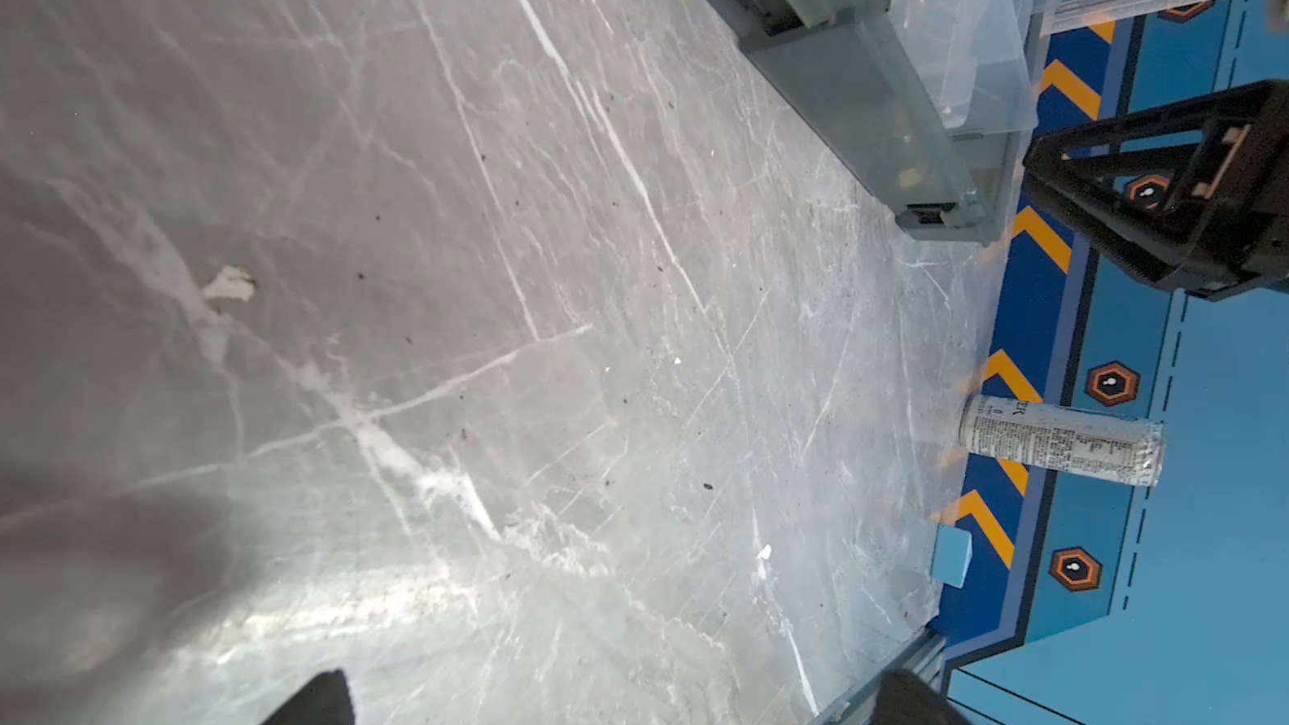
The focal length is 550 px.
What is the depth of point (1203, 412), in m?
0.557
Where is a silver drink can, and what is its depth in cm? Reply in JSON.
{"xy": [1063, 446], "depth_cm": 50.0}
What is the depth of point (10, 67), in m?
0.077
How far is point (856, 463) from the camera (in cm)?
35.1
